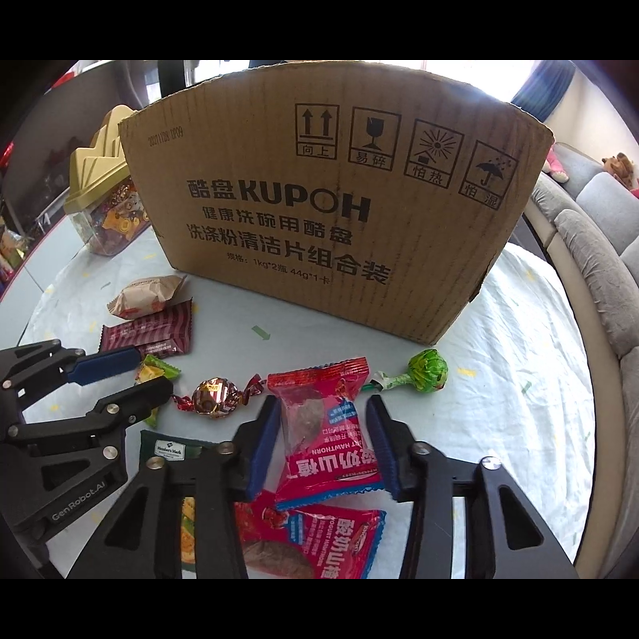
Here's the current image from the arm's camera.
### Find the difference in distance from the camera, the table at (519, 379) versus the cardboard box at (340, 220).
44 mm, approximately.

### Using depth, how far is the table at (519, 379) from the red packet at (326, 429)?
My estimate is 158 mm.

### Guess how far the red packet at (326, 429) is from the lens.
Close to 102 mm.

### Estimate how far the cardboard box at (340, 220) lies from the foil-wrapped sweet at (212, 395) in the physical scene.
roughly 110 mm

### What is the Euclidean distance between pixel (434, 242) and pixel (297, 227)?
Roughly 65 mm.

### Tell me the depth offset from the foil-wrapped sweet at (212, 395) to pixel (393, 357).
33 mm farther.

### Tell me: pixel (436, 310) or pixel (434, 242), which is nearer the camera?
Should be pixel (434, 242).

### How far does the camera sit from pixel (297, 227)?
Roughly 112 mm from the viewpoint.

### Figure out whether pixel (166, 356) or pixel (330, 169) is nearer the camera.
That's pixel (330, 169).

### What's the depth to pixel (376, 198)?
85 mm, roughly.

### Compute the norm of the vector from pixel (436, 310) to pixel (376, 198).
That's roughly 71 mm.

